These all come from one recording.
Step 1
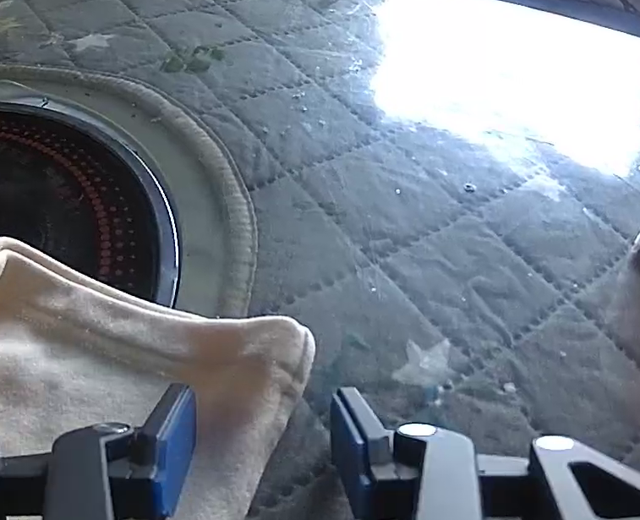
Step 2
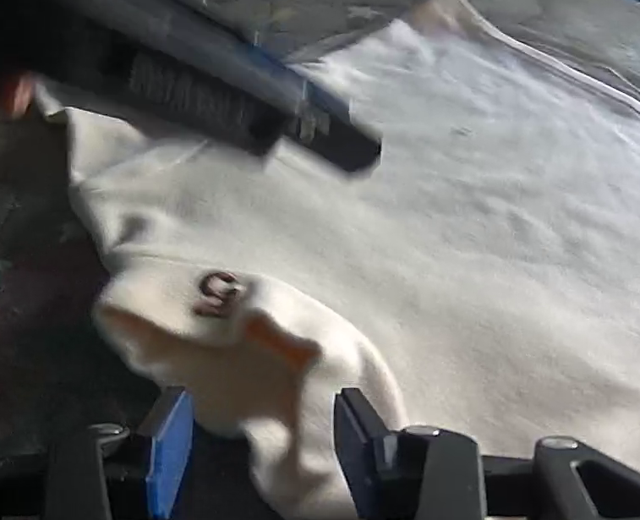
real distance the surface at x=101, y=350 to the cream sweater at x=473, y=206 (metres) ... 0.172
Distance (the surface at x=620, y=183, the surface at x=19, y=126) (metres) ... 0.323
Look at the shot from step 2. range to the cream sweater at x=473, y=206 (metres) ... 0.280
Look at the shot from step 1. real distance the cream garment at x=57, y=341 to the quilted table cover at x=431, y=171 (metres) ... 0.169
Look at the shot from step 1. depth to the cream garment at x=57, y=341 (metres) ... 0.166
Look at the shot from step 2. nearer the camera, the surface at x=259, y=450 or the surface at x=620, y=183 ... surface at x=259, y=450
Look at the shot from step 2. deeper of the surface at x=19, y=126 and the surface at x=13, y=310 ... surface at x=19, y=126
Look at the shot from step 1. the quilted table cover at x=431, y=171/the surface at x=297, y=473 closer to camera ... surface at x=297, y=473
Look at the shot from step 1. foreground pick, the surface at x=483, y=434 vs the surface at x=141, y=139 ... surface at x=483, y=434
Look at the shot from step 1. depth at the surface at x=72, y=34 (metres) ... 0.332
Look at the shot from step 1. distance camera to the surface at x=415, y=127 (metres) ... 0.289
